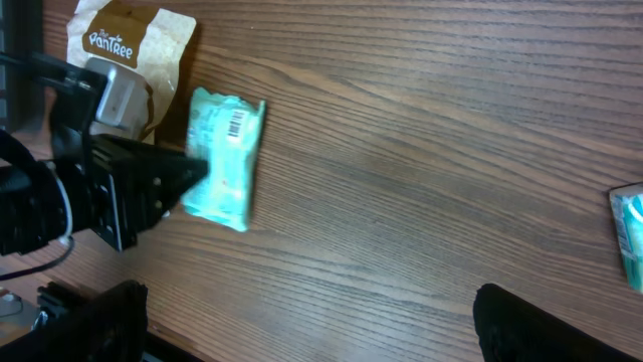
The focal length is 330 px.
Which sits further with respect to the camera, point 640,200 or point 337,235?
point 337,235

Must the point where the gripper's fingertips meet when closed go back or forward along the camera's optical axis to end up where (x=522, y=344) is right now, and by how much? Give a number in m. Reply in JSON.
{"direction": "back", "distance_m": 0.021}

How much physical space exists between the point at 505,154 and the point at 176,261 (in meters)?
0.37

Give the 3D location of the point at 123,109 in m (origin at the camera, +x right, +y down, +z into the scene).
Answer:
(-0.143, -0.052, 0.237)

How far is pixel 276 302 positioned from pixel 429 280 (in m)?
0.16

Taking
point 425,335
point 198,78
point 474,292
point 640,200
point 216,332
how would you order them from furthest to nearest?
point 216,332 → point 198,78 → point 425,335 → point 474,292 → point 640,200

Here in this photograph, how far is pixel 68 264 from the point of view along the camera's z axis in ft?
1.50

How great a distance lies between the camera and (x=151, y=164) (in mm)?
250

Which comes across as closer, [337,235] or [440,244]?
[440,244]

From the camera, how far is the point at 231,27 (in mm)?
310

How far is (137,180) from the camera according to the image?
0.788 feet

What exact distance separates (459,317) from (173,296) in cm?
32.8

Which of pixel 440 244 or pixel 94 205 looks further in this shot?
pixel 440 244

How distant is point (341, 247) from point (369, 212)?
0.152ft

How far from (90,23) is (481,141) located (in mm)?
382

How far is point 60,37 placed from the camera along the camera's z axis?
38.0cm

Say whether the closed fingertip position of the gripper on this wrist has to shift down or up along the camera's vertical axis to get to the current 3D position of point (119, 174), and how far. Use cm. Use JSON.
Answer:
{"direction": "up", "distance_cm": 3.8}

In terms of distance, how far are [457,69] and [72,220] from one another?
30.7 centimetres

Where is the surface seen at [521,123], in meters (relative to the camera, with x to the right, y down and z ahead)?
(0.157, -0.043, 0.249)

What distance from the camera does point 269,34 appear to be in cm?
29.9

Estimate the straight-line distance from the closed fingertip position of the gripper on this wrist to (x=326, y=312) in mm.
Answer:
263

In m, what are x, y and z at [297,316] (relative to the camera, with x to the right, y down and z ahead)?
(-0.022, 0.147, 0.349)

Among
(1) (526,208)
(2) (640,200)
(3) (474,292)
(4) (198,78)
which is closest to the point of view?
(2) (640,200)

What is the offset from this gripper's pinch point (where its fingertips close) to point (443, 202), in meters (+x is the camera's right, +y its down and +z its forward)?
(0.108, -0.015, 0.184)

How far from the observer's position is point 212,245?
1.208 feet

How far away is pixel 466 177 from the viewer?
26.9 cm

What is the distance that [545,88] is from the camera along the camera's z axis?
0.787ft
